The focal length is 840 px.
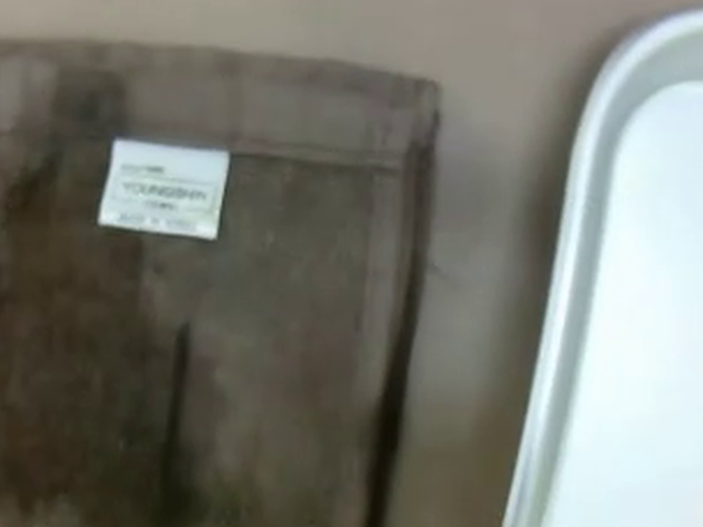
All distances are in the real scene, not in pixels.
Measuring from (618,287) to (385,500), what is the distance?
8.6 cm

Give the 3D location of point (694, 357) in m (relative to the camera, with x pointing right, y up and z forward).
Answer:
(0.098, -0.025, 0.225)

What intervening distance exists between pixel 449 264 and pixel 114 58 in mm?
106

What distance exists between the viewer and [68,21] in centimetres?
22.7

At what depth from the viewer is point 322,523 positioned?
215 mm

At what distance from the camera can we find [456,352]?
0.23 meters

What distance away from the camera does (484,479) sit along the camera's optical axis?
0.743ft

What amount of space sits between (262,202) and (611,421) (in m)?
0.11

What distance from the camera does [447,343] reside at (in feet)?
0.74

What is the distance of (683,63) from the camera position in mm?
212

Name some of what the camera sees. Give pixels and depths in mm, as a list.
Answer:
- folded brown towel (137,375): 216 mm

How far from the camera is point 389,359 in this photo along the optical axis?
0.716 feet

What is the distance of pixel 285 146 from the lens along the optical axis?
213 mm

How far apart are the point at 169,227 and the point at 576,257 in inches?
4.00

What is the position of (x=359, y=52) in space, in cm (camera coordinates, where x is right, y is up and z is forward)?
(0.3, 5.8, 22.6)
